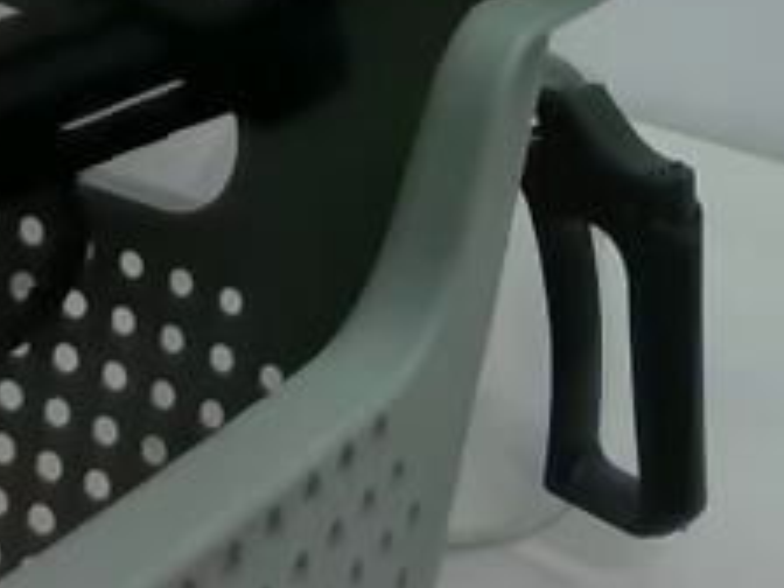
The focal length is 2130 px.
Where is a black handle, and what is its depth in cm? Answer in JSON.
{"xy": [596, 173], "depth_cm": 49.4}
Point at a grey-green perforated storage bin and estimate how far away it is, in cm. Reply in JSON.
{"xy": [162, 523], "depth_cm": 19.5}
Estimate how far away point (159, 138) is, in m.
0.339
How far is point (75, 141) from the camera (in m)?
0.330
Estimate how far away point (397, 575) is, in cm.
28.7
